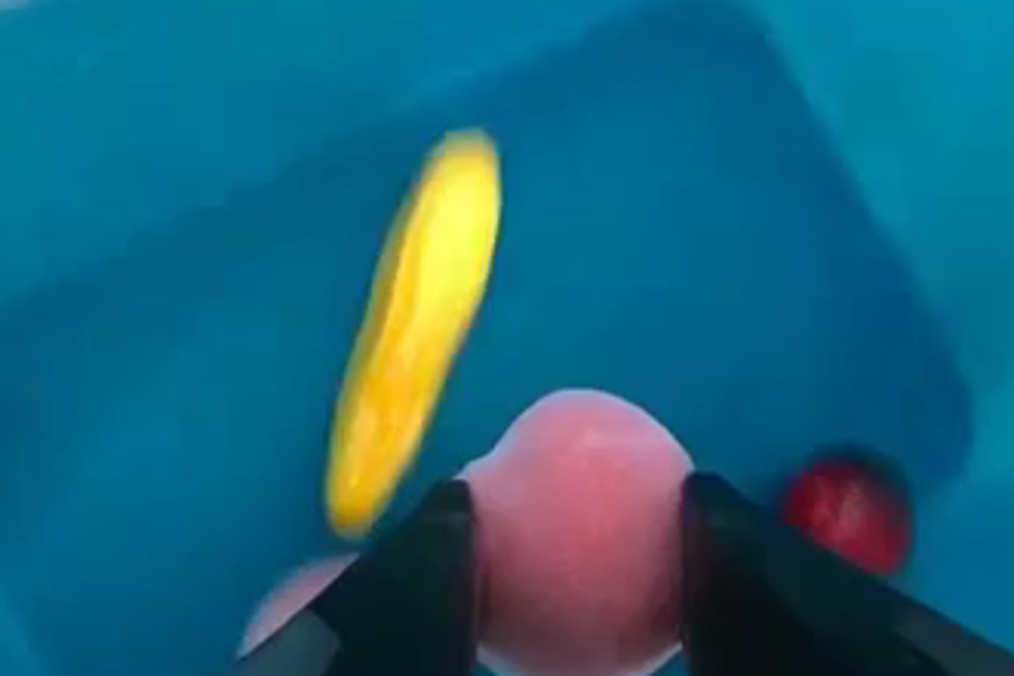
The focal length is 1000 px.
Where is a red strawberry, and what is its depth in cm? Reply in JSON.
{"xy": [849, 511], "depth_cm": 17.1}
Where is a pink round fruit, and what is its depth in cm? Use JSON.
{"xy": [576, 483], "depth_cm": 10.1}
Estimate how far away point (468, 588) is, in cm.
8.4
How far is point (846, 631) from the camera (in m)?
0.07
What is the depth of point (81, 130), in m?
0.15
